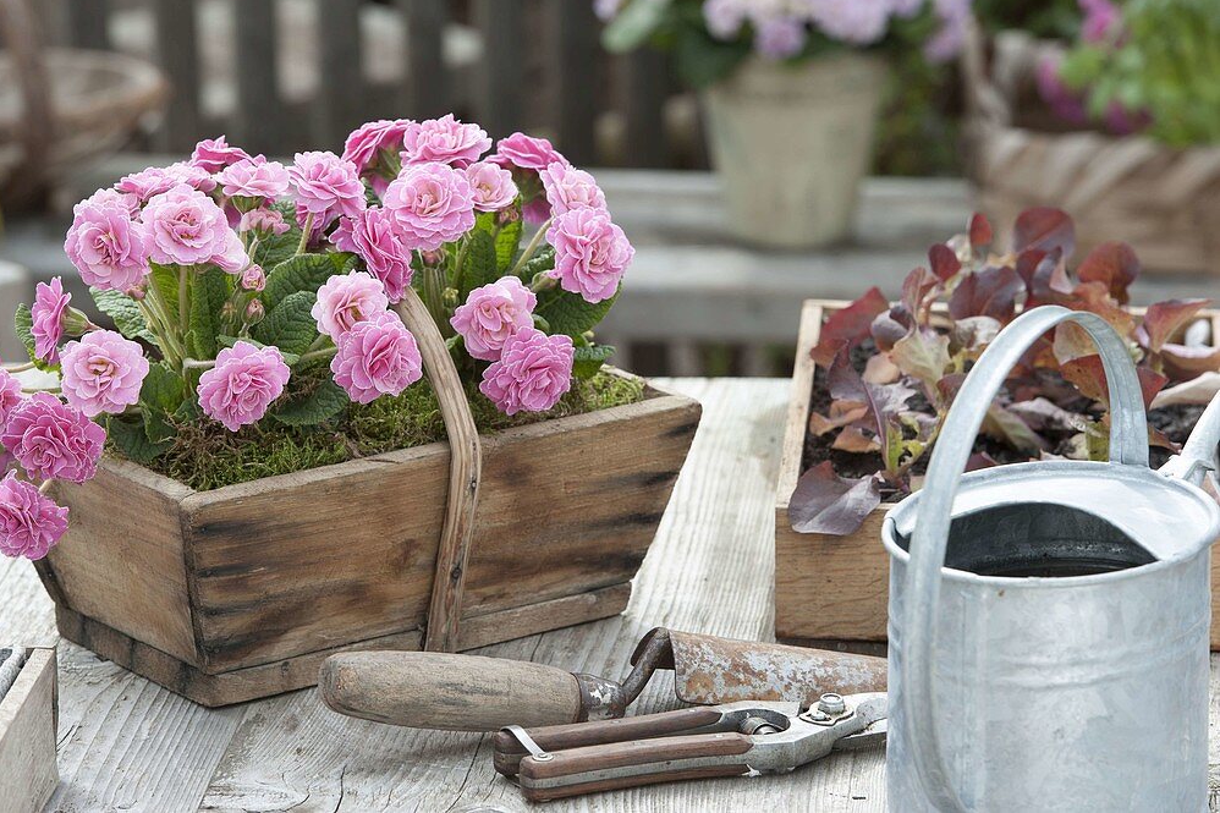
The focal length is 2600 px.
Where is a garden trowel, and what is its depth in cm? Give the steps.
Location: (582, 692)
Opposite edges: (319, 692), (884, 668)
Apparent size = √((884 - 319)² + (692 - 668)²) = 566 px
True size ≈ 23.4 cm
Distance from the camera = focal length · true size / apparent size = 2600 · 23.4 / 566 = 107.5 cm
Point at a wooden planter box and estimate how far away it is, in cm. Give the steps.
Location: (360, 549)
Opposite edges: (59, 609), (666, 495)
Apparent size = √((666 - 59)² + (609 - 495)²) = 618 px
True size ≈ 26.9 cm
Distance from the camera = focal length · true size / apparent size = 2600 · 26.9 / 618 = 113.2 cm
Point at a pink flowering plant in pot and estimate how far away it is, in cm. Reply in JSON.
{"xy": [286, 314], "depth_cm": 111.6}
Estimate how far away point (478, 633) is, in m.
1.17
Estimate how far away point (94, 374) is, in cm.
106.3
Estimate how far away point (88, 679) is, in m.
1.15
